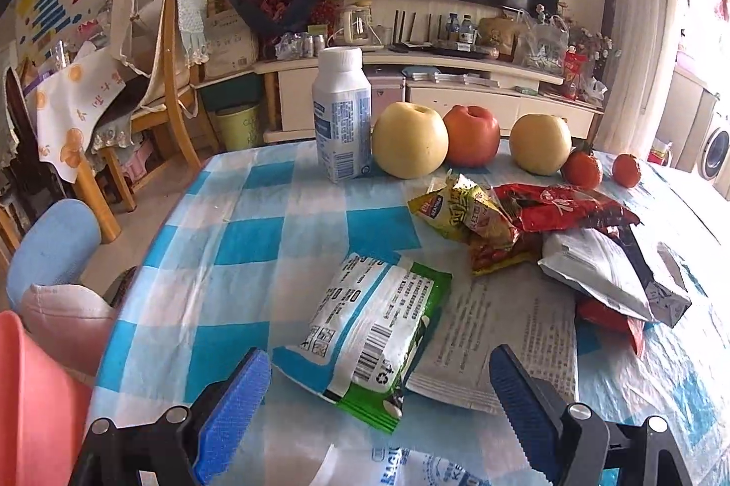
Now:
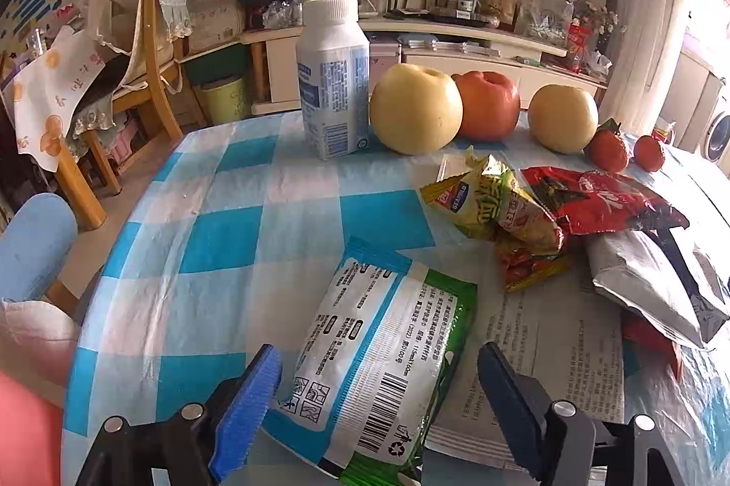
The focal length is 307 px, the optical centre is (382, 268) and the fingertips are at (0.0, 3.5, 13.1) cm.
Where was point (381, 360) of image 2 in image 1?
[372, 315]
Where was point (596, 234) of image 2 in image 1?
[548, 232]
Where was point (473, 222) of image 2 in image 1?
[447, 225]
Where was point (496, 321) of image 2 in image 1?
[465, 298]
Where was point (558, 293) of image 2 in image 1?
[517, 279]
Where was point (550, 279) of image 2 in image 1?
[511, 268]
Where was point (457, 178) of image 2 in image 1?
[435, 193]
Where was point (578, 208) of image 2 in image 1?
[532, 212]
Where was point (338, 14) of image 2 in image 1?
[347, 62]
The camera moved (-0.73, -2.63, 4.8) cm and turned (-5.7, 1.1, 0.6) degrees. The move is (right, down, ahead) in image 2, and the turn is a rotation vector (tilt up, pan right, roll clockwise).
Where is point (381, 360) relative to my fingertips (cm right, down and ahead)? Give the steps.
Match in image 1: (372, 315)
Lens distortion: small
With the camera's turn undone = (372, 315) rotated by (5.7, -1.1, -0.6) degrees = (367, 284)
Parallax in y = 284 − 360 = -76 px
Pixels from centre = 284 − 268 = 16 px
Depth = (focal length × move down − pixels from centre × move ahead) / parallax = (307 × (-2.63) − 16 × 4.8) / (-76) = (-807.41 − 76.8) / (-76) = -884.21 / (-76) = 11.6 cm
Right of the camera = (x − centre x) × depth / focal length = (381 − 382) × 11.6 / 307 = 0.0 cm
Down from the camera = (y − centre y) × depth / focal length = (360 − 268) × 11.6 / 307 = 3.5 cm
Offset = (right, down, depth) − fingertips = (0.0, 3.5, 11.6) − (0.0, 3.5, 13.1) = (0.0, 0.0, -1.5) cm
Between the fingers? yes
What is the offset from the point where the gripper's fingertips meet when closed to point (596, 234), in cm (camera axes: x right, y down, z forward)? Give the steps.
Match in image 1: (548, 232)
Lens distortion: too large to triangulate
Depth ≈ 13.9 cm
Right of the camera ≈ 11.9 cm
Down from the camera ≈ -1.9 cm
Offset = (right, down, depth) − fingertips = (11.9, -1.9, 13.9) − (0.0, 3.5, 13.1) = (11.9, -5.4, 0.8) cm
Between the fingers? no
